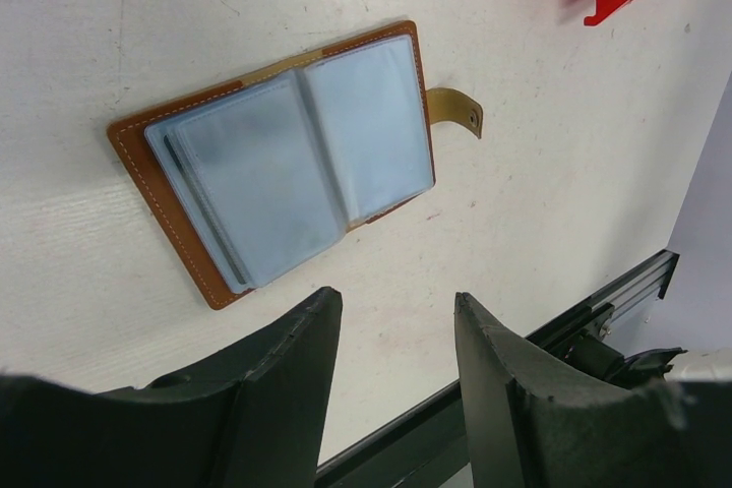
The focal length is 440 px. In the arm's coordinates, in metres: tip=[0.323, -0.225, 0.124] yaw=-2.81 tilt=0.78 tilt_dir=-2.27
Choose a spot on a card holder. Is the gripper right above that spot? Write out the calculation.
Card holder: at (276, 163)
Going straight down, the gripper lands at: (267, 204)
Gap right in the picture ≈ 0.007 m
Gap up in the picture ≈ 0.019 m
Picture right, in the arm's axes = (cos(yaw), sin(yaw)) = (cos(-2.81), sin(-2.81)) = (-0.946, -0.326)
Picture up, in the arm's axes = (-sin(yaw), cos(yaw)) = (0.326, -0.946)
Move = gap right × picture right + gap up × picture up = 0.007 × (-0.946, -0.326) + 0.019 × (0.326, -0.946) = (0.000, -0.020) m
Goal = tip + move = (0.323, -0.225) + (0.000, -0.020) = (0.323, -0.245) m
Length of the move = √(0.000² + (-0.020)²) = 0.02000 m
Lined up (within 0.02 m)? 0.02000 ≥ 0.02, so no
